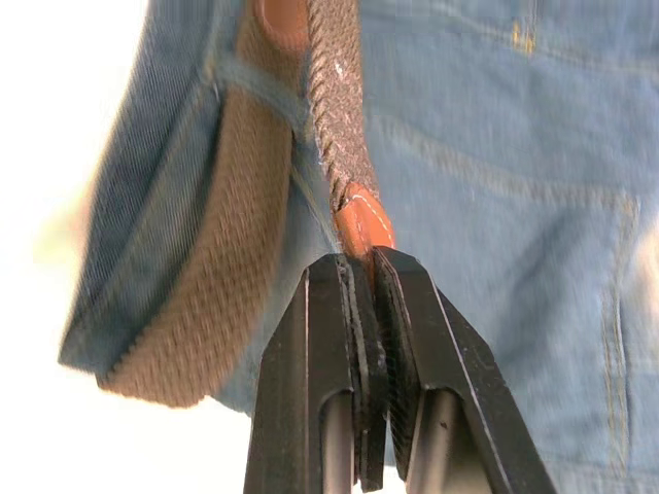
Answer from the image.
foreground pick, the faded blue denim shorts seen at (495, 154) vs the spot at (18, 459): The spot at (18, 459).
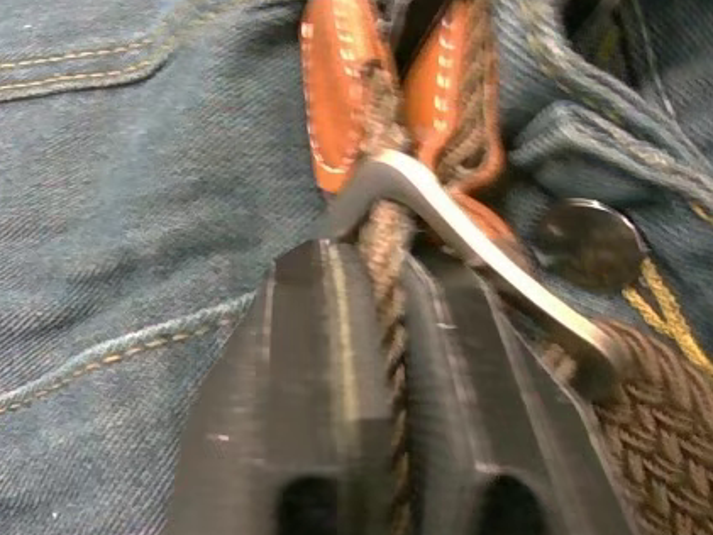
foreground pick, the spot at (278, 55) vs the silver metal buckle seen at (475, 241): The silver metal buckle seen at (475, 241).
